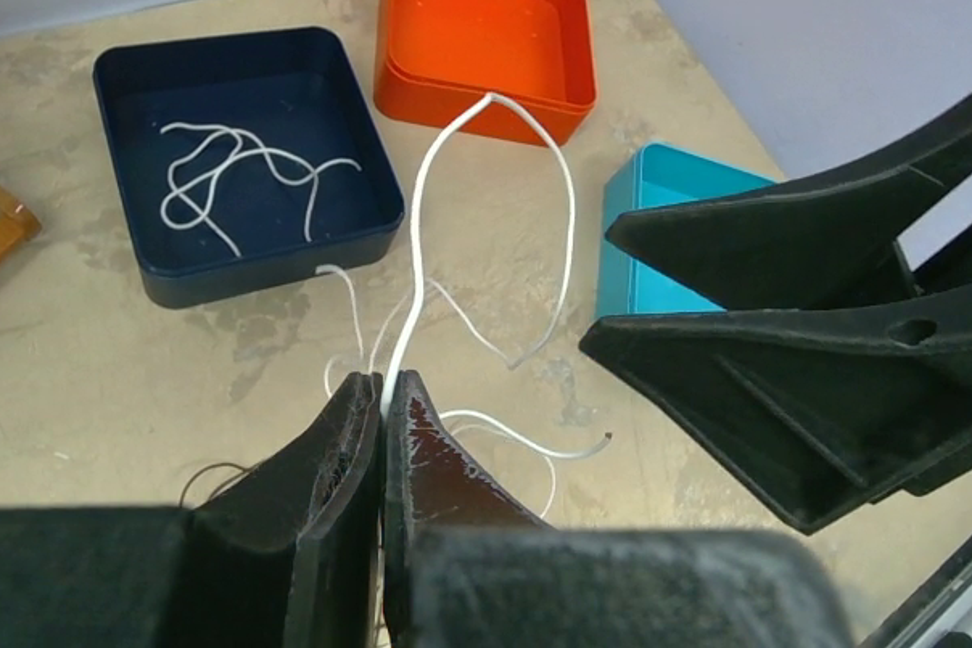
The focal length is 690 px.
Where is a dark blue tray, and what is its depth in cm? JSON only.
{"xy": [264, 82], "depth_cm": 57.3}
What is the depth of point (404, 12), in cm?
64.6
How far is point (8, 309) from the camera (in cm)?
45.1
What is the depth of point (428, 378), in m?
0.508
